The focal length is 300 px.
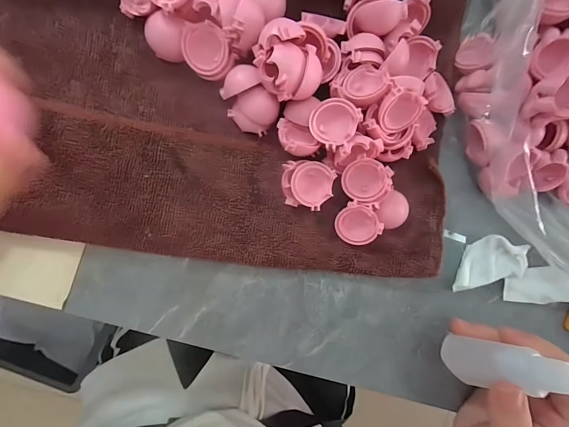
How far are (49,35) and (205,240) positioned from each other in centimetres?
16.8

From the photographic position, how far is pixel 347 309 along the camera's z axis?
229 mm

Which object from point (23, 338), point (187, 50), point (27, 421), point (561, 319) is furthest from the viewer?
point (23, 338)

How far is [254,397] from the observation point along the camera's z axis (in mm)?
326

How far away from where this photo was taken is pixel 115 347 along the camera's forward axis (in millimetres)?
365

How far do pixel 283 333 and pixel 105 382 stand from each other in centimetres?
25.7

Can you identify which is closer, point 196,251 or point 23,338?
point 196,251

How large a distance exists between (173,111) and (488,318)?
29.2cm

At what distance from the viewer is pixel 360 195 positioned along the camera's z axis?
20.8 cm

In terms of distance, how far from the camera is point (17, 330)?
84.2 cm

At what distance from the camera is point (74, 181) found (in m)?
0.20

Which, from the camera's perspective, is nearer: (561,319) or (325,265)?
(325,265)

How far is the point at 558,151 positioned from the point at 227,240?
249 mm

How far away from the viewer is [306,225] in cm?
21.6

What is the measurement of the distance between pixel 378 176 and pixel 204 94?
0.13 m

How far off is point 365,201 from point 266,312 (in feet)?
0.35

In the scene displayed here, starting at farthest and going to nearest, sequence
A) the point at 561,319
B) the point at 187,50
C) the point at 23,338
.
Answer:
the point at 23,338 → the point at 561,319 → the point at 187,50

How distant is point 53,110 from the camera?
0.636ft

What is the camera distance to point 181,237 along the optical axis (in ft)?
0.67

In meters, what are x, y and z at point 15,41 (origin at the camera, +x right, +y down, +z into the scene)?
(-0.173, -0.111, 0.194)

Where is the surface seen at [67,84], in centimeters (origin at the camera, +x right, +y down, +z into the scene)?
(-14.3, -8.5, 19.8)

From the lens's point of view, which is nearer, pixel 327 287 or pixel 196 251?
pixel 196 251

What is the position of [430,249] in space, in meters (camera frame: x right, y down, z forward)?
(0.106, 0.026, 0.218)
